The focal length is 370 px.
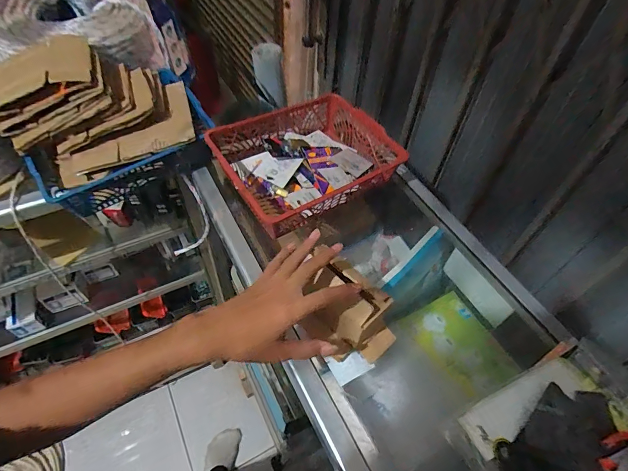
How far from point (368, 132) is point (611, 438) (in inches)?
22.54

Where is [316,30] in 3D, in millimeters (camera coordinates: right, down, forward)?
(8, -644, 1156)

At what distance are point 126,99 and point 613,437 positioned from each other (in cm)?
82.4

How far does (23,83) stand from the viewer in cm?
56.6

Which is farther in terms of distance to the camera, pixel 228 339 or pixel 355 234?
pixel 355 234

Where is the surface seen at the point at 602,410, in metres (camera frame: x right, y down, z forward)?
(0.347, 0.211, 0.442)

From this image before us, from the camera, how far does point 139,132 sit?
63.9cm

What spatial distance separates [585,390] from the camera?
1.499ft

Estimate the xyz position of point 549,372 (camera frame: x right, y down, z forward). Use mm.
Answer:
(299, 174, 466)

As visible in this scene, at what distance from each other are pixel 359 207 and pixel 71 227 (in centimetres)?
67.9

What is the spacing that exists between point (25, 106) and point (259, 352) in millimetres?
543

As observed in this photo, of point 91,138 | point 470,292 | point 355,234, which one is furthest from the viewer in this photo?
point 355,234

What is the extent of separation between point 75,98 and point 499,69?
762 millimetres

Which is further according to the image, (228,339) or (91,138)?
(91,138)

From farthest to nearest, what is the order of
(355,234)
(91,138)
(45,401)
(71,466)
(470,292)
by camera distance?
(71,466) > (355,234) > (470,292) > (91,138) > (45,401)

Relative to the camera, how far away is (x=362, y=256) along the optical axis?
82.3 cm

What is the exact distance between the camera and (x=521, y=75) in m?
0.724

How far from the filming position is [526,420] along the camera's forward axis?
0.437 meters

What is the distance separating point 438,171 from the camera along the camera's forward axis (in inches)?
37.06

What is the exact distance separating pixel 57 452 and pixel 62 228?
88.6cm

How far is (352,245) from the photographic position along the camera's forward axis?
83.1 cm

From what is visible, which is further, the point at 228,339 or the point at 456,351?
the point at 456,351

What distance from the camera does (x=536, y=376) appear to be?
46.8 centimetres
